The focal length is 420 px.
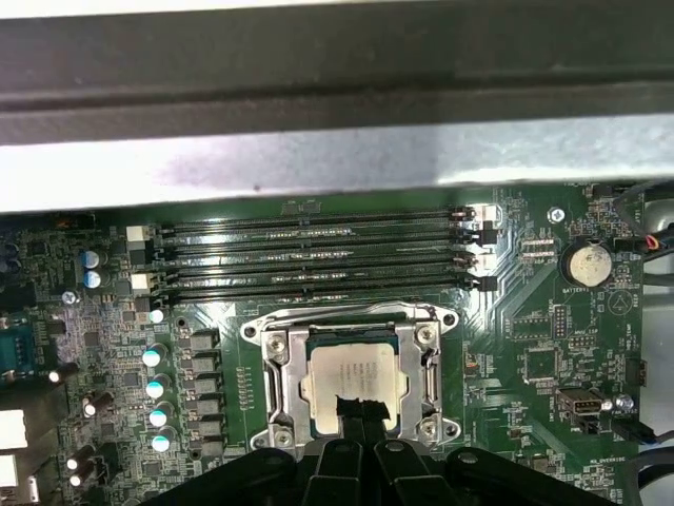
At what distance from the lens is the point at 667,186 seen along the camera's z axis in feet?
0.693

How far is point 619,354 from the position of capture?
206 millimetres

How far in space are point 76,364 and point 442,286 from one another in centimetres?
17.9

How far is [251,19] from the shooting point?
40 mm

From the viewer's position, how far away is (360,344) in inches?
7.62

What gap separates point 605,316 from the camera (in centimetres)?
20.3

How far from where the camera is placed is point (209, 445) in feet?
0.650

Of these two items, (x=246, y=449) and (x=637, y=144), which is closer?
(x=637, y=144)

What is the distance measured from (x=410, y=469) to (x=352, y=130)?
0.087 metres

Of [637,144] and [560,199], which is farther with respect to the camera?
[560,199]

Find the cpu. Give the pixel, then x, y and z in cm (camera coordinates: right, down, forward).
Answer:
(352, 373), at (0.8, 5.3, 19.5)

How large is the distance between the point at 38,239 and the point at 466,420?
22.2 centimetres

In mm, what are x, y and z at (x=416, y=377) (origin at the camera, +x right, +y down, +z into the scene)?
(38, 56, 196)

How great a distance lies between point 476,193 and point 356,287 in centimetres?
7.1

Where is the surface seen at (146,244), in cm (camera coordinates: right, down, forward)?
(-8.0, -0.6, 17.8)

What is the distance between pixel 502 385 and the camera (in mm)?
205

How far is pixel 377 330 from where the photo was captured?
19.6 cm

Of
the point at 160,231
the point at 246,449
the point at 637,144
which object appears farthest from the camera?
the point at 246,449
